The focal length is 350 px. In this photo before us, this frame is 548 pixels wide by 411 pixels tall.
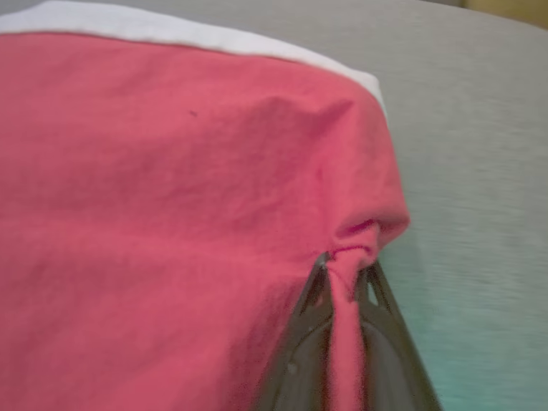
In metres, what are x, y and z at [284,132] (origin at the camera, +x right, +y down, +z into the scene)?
(0.005, -0.031, 0.157)

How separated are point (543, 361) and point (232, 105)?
0.542 feet

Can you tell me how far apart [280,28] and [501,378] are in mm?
219

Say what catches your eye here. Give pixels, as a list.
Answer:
- folded red garment (119, 219)

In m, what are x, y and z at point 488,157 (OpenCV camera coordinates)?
(0.111, -0.026, 0.169)

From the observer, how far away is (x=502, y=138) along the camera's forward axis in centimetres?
17.7

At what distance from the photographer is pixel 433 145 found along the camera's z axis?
6.76 inches

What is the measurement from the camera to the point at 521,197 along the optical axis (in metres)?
0.156

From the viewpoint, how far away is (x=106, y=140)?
0.159m

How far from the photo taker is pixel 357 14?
0.790 ft

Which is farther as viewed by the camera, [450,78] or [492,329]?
[450,78]

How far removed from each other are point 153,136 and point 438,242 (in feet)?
0.414

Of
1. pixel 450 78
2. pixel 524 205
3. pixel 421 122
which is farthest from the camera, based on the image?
pixel 450 78

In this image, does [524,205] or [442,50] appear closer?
[524,205]

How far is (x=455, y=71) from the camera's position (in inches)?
8.23

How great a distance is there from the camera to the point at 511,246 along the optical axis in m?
0.141

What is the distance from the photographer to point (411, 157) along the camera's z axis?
0.547 ft
